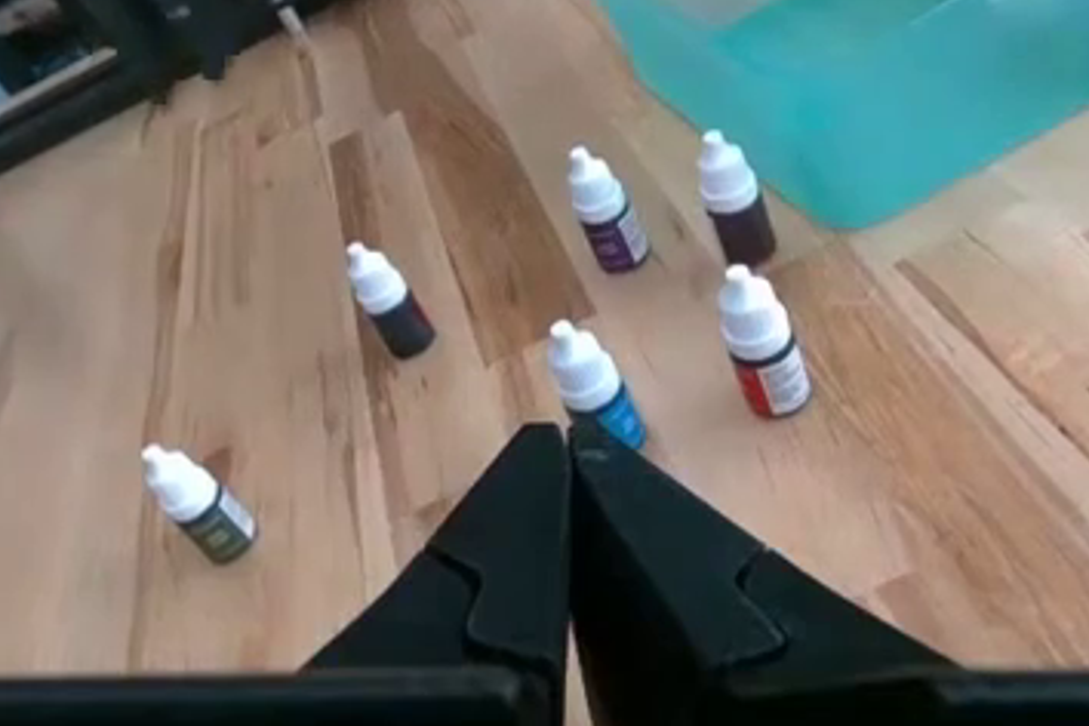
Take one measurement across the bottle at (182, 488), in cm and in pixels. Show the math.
True span: about 4.9 cm
Edges: (143, 449), (246, 552)
Apparent span = sqrt((246 - 143)^2 + (552 - 449)^2) = 146 px
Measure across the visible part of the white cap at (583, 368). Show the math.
True span: about 2.6 cm
Edges: (568, 321), (597, 409)
Apparent span = sqrt((597 - 568)^2 + (409 - 321)^2) = 93 px
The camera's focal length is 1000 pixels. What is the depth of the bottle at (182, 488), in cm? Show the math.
Depth = focal length * true span / apparent span = 1000 * 4.9 / 146 = 33.6 cm
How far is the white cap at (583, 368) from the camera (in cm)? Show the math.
Depth = focal length * true span / apparent span = 1000 * 2.6 / 93 = 28.0 cm
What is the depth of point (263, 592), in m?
0.315
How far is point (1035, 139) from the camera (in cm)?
32.3
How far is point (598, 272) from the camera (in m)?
0.367
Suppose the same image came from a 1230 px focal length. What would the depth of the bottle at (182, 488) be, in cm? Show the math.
Depth = focal length * true span / apparent span = 1230 * 4.9 / 146 = 41.3 cm
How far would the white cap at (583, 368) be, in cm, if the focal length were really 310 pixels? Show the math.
Depth = focal length * true span / apparent span = 310 * 2.6 / 93 = 8.7 cm
